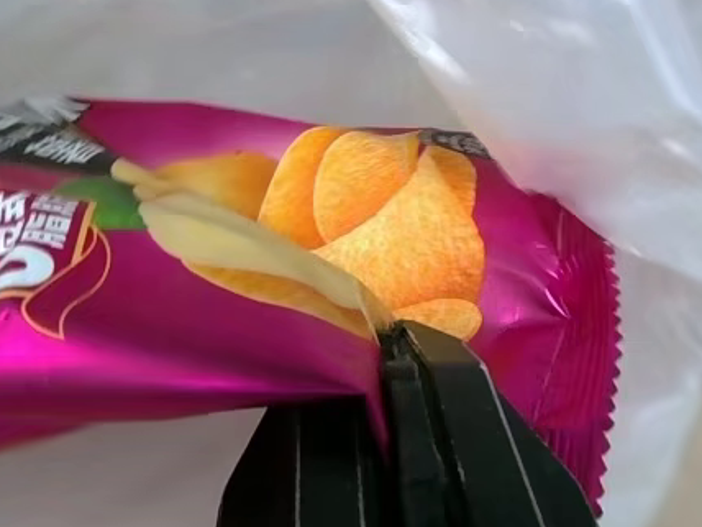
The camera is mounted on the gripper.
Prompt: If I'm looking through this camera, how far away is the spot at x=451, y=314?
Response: The camera is 4.4 inches from the spot at x=451, y=314.

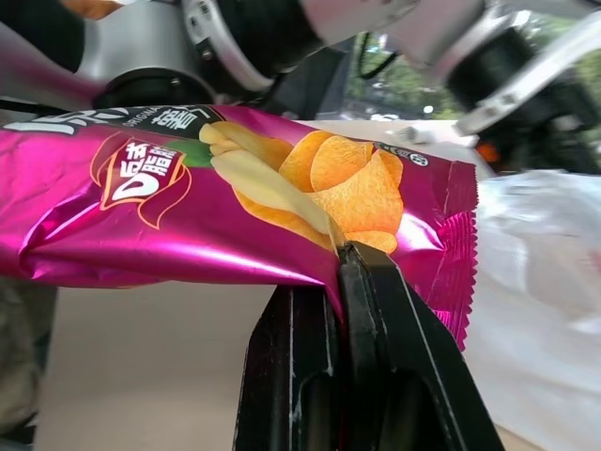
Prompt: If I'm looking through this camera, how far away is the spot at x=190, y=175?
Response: The camera is 3.2 inches from the spot at x=190, y=175.

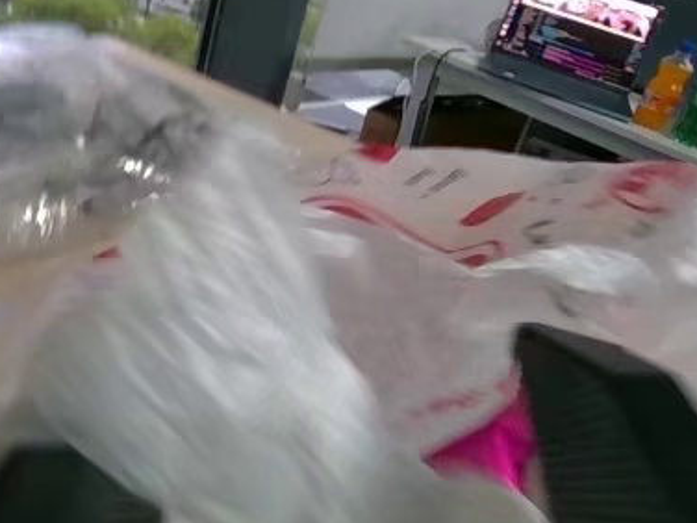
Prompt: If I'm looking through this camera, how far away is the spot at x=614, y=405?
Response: The camera is 3.1 inches from the spot at x=614, y=405.

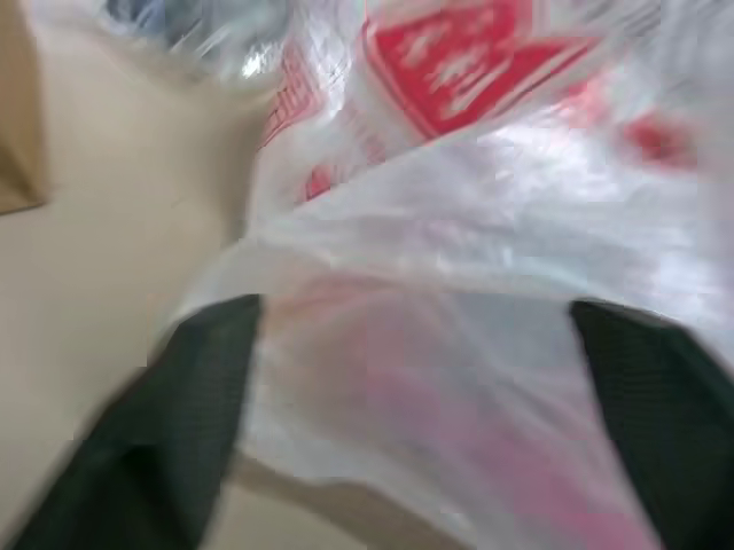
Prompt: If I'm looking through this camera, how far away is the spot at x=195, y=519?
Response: The camera is 2.7 inches from the spot at x=195, y=519.

